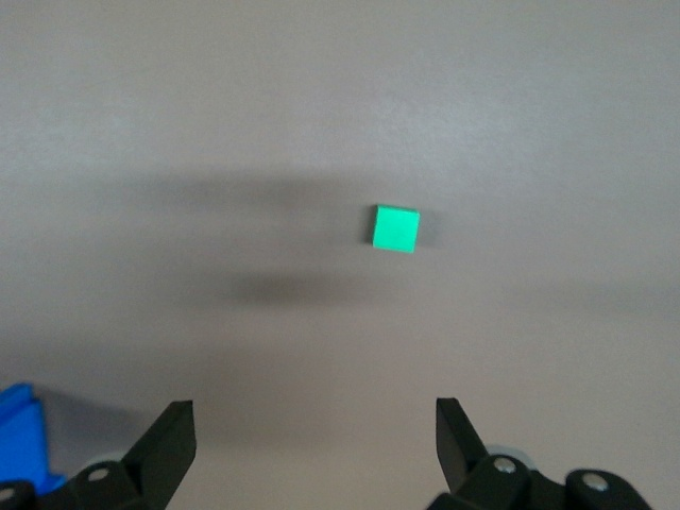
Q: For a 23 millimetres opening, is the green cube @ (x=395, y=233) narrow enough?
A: no
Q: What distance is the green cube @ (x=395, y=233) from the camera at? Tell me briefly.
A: Maybe 359 millimetres.
